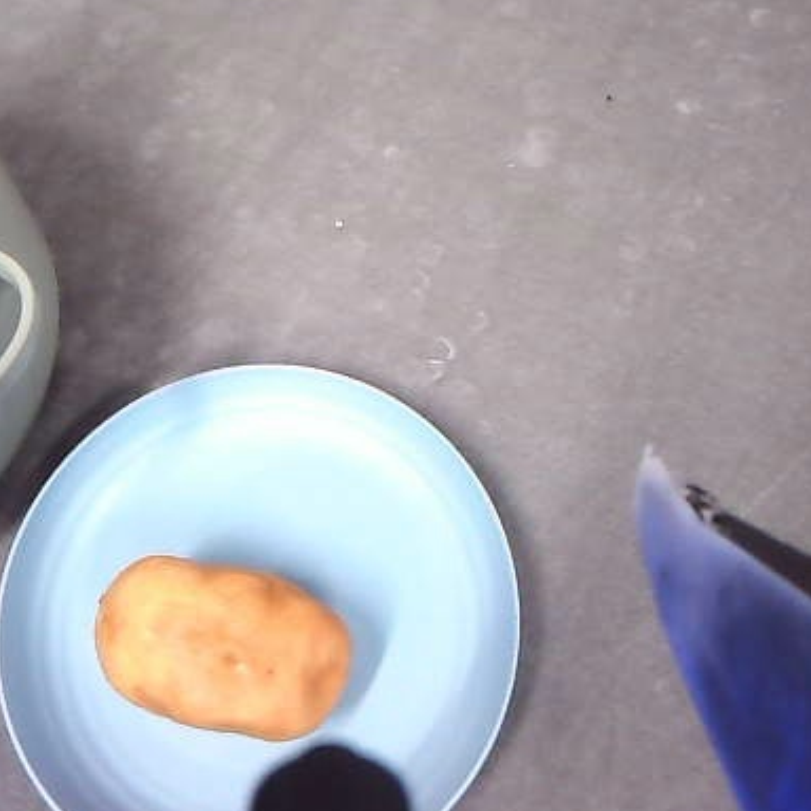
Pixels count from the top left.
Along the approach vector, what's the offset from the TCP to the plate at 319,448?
9.8 inches
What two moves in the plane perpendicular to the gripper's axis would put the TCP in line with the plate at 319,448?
right 0.1 inches, down 5.2 inches
